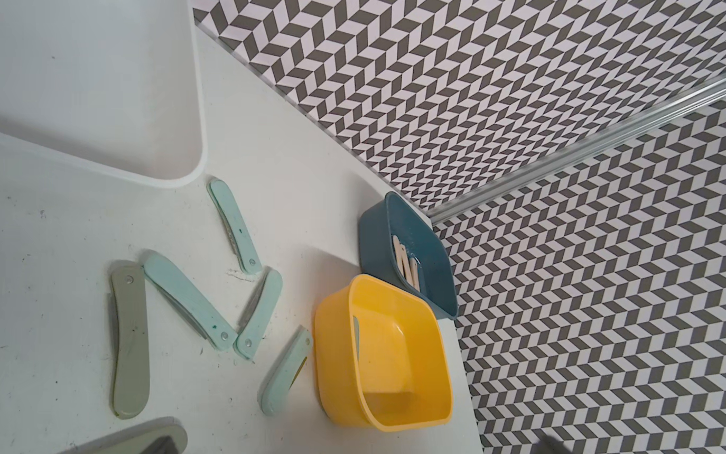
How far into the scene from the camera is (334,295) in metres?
0.414

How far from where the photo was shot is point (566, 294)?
32.00 inches

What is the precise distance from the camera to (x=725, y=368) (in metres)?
0.646

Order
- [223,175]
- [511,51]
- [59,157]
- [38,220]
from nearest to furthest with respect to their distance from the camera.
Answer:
[59,157] < [38,220] < [223,175] < [511,51]

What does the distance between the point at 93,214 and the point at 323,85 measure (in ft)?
1.342

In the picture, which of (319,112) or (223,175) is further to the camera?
(319,112)

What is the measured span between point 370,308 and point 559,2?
1.620 ft

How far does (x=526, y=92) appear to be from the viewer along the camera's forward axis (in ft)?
2.257

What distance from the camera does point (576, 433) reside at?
0.734 m

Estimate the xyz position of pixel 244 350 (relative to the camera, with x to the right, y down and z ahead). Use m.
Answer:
(-0.110, 0.108, 0.317)

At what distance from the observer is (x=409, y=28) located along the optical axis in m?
0.529

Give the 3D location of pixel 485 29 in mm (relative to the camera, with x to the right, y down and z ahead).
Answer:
(180, -274, 558)

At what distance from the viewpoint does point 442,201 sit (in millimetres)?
984

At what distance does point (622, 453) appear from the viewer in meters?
0.688

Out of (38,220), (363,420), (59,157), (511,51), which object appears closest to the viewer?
(59,157)

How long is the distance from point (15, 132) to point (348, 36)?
16.12 inches

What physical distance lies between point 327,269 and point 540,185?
64.7cm

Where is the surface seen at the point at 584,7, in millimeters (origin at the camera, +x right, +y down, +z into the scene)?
(318, -299, 557)

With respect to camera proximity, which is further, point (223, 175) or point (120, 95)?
point (223, 175)

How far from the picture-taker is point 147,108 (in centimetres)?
31.7

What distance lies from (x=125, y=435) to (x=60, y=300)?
0.094 meters

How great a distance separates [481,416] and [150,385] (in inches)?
31.49

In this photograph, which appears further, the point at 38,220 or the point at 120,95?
the point at 120,95
